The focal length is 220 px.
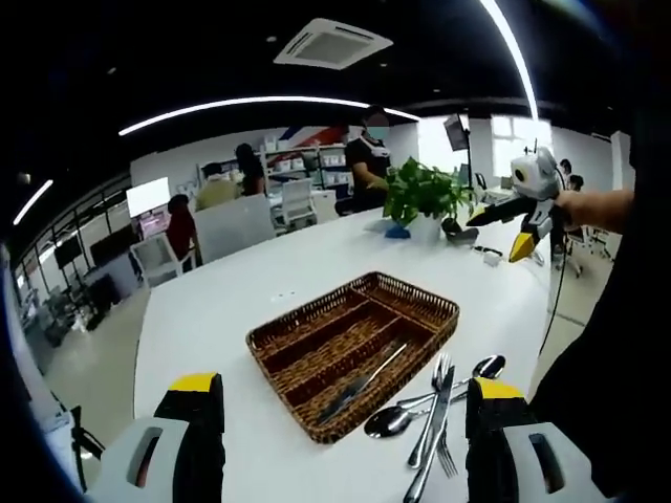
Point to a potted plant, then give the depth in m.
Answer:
(419,199), 0.738 m

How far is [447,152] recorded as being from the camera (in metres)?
4.640

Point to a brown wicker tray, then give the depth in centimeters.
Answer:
[423,293], 46.3 centimeters

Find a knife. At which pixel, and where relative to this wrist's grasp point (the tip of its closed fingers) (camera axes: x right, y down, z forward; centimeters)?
(441, 407), offset (13.8, 14.5, 12.9)

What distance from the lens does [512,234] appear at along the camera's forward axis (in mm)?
899

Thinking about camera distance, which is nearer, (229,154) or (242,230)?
(242,230)

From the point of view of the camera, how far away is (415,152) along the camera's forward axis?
17.564 ft

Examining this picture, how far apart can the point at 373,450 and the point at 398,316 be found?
0.241 m

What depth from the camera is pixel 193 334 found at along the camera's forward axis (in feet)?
1.454

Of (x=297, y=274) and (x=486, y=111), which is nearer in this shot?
(x=297, y=274)

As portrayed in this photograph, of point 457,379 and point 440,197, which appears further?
point 440,197

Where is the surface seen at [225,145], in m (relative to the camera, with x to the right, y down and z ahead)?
(-2.748, -2.836, 3.837)

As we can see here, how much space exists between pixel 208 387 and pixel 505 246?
1010 mm

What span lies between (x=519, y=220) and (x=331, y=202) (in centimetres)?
253.1

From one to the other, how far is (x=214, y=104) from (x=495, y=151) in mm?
5807

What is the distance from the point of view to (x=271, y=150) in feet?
14.456

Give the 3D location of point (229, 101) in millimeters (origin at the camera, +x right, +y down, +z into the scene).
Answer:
(-2009, -2874, 2500)

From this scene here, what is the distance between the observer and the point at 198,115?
9.949ft

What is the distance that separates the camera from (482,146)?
3.915 meters

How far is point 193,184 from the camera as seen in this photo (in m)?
3.678
